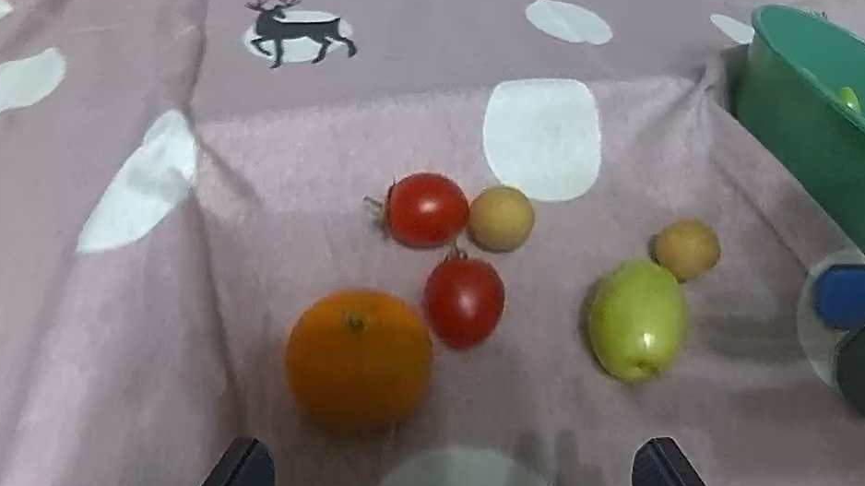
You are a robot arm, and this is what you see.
If each object's y is its pixel distance from the top edge of the image, which is nearer zero, the red tomato at x=463, y=301 or the small tan round fruit at x=500, y=218?
Answer: the small tan round fruit
If y grows downward from the top of the photo, does the small tan round fruit at x=500, y=218 have a smaller y than the round orange at x=359, y=359?
Answer: yes
Suppose the round orange at x=359, y=359 got nudged directly away from the small tan round fruit at x=500, y=218. Would it move to the left or right in the image?
Answer: left
If I'm facing the camera, should I look to my right or left of the small tan round fruit at x=500, y=218 to find the round orange at x=359, y=359?
Answer: right
